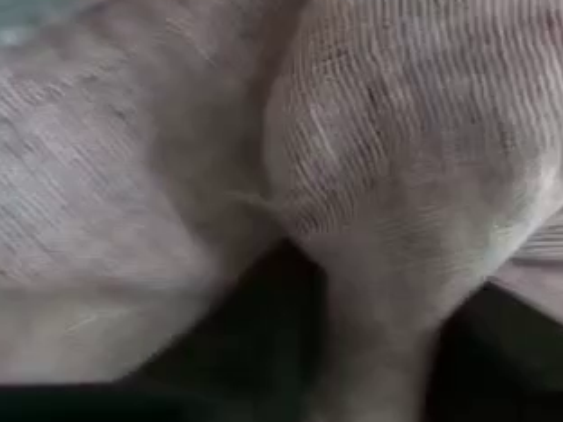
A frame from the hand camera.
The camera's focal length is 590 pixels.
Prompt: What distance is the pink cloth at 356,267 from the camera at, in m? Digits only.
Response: 0.092

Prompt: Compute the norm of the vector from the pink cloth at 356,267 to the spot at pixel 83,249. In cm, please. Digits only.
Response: 4.6

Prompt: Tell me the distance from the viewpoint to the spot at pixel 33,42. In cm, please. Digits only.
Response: 9.5

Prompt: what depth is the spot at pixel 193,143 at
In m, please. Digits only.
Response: 0.101

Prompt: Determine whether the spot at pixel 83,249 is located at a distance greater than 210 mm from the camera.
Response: no

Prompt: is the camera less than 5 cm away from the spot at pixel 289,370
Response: no

